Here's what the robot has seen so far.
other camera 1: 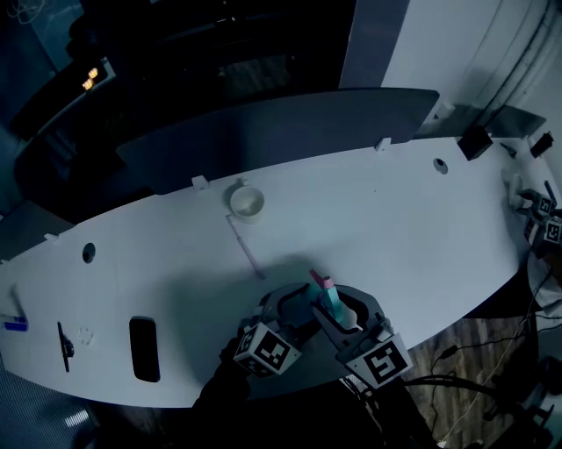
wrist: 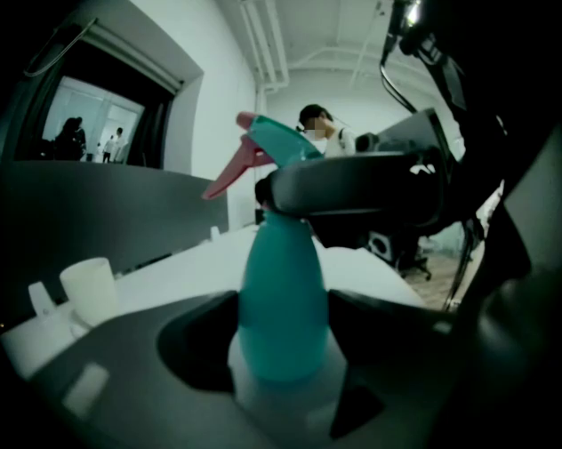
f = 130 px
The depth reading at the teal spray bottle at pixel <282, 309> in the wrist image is 5 cm.
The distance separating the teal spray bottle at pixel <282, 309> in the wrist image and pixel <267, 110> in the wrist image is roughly 250 cm.
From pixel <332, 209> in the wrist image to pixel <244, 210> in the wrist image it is 135 cm.
